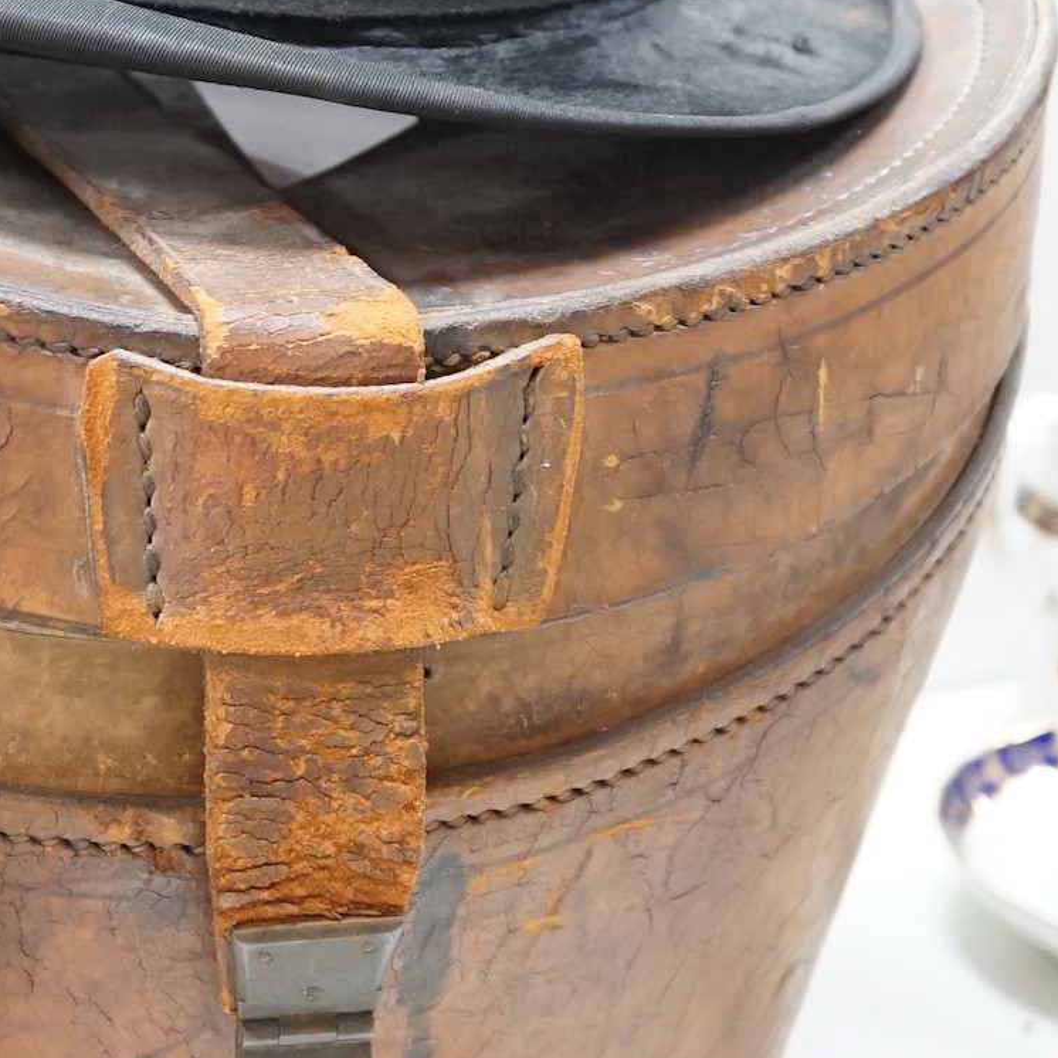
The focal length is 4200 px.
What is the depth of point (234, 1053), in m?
0.754
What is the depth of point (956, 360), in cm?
80.8
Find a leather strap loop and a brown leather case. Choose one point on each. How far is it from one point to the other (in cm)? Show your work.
Leather strap loop: pixel (295, 502), depth ≈ 71.0 cm
Brown leather case: pixel (85, 705), depth ≈ 73.2 cm
Difference in the image plane ≈ 5.1 cm
Depth difference = 73.2 − 71.0 = 2.2 cm
Distance = √(difference in the image plane² + depth difference²) = √(5.1² + 2.2²) = 5.6 cm
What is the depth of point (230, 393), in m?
0.706
